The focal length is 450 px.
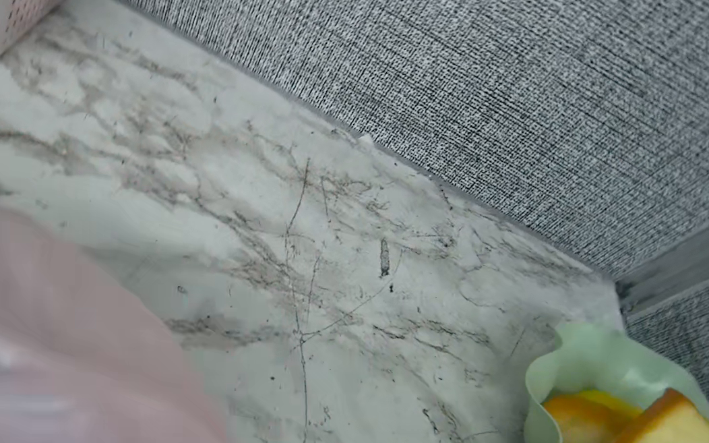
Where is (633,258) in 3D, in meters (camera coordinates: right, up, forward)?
(0.305, -0.043, 0.631)

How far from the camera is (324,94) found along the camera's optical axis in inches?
21.40

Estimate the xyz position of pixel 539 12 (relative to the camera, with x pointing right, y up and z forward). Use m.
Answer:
(0.156, 0.175, 0.484)

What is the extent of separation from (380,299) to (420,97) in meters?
0.22

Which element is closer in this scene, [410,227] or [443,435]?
[443,435]

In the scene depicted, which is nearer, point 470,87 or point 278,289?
point 278,289

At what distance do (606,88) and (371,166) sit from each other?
8.80 inches

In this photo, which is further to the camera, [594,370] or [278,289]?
[594,370]

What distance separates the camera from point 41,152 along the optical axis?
32.7 cm

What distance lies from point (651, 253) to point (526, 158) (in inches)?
7.33

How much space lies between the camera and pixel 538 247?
62.9 cm

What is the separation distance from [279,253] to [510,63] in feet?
0.96

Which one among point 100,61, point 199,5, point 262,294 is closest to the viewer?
point 262,294

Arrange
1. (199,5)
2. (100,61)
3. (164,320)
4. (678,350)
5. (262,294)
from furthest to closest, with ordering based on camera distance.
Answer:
(678,350) > (199,5) > (100,61) > (262,294) > (164,320)

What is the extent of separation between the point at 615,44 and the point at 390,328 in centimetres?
31.3

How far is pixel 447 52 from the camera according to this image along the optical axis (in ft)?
1.68

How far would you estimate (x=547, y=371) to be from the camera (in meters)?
0.41

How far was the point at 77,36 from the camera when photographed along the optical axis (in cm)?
42.3

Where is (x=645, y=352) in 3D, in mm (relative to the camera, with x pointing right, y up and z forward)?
(242, -109, 476)

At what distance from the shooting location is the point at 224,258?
36.9 centimetres

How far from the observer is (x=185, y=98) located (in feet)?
1.50

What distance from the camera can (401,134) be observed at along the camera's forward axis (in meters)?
0.56

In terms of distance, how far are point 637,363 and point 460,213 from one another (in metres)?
0.21
